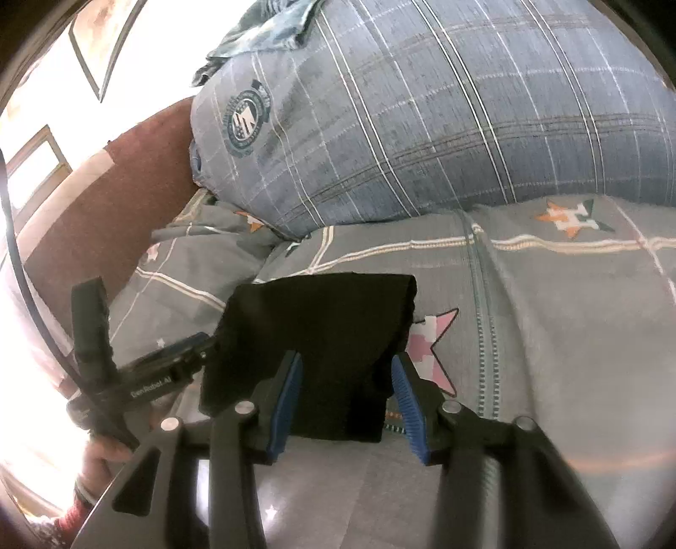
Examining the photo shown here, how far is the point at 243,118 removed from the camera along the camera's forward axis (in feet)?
1.339

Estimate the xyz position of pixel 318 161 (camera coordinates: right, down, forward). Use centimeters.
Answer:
(-4.1, -21.1, 38.7)

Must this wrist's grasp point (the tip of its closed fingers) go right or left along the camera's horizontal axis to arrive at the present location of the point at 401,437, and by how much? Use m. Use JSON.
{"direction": "right", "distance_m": 0.039}

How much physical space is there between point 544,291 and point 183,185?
839 mm

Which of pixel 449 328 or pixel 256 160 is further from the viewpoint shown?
pixel 256 160

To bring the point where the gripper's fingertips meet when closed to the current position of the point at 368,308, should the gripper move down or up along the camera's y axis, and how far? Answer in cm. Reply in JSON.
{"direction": "up", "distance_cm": 2.3}

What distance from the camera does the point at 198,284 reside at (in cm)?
42.8

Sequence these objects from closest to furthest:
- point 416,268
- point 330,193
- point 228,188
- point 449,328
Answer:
point 449,328
point 416,268
point 330,193
point 228,188

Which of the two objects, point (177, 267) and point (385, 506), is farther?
point (177, 267)

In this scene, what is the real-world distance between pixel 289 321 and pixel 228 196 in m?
0.456

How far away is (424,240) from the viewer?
30.4 cm

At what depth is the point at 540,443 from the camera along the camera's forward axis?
51 millimetres

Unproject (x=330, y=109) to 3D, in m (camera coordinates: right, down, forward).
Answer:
(-0.020, -0.281, 0.331)

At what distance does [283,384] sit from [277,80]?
48.2 centimetres

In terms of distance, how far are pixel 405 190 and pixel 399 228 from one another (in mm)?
62

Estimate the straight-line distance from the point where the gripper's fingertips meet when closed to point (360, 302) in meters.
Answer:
0.068

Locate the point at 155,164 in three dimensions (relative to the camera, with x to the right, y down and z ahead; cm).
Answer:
(-54.6, -36.6, 54.1)

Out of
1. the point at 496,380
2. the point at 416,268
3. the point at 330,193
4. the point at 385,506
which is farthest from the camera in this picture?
the point at 330,193

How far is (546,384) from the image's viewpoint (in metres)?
0.122

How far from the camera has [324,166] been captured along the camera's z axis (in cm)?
38.7

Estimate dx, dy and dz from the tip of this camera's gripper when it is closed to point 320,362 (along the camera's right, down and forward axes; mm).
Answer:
(-16, 13, 43)

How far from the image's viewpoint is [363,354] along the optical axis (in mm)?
164

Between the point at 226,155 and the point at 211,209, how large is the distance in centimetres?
12.6

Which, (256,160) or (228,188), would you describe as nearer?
(256,160)

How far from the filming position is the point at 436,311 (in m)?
0.220

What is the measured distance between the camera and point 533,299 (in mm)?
166
